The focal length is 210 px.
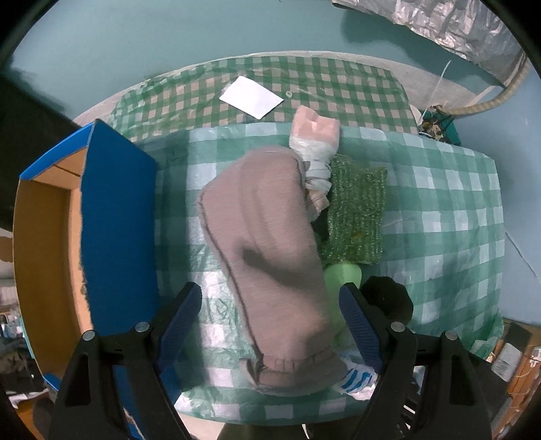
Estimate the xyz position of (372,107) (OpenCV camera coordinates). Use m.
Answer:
(0.362, -0.422, 0.569)

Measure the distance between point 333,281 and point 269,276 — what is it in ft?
0.262

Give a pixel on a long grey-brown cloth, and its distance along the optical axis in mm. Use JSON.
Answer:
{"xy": [271, 250], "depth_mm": 153}

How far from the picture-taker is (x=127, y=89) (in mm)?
561

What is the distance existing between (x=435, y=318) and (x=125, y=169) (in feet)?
1.334

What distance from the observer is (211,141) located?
0.727 ft

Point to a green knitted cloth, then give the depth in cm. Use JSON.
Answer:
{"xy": [355, 210], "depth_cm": 19.5}

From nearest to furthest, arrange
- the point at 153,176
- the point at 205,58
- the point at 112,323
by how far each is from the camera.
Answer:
the point at 112,323, the point at 153,176, the point at 205,58

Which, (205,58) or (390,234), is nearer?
(390,234)

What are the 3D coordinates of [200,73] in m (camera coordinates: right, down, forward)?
(-0.251, -0.559, 0.566)

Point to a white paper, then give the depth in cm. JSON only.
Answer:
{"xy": [252, 97], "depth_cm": 56.9}

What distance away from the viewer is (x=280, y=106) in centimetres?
57.0

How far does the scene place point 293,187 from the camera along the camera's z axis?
0.154m

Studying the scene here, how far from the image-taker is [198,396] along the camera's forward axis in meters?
0.194

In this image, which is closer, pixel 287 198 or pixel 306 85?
pixel 287 198

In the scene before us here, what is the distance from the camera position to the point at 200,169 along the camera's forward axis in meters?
0.219

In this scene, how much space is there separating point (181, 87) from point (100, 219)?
28.38 inches

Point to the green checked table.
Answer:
(456, 216)

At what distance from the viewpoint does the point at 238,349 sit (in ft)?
0.657

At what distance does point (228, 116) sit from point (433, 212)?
1.990 feet

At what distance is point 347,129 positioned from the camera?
0.716 feet
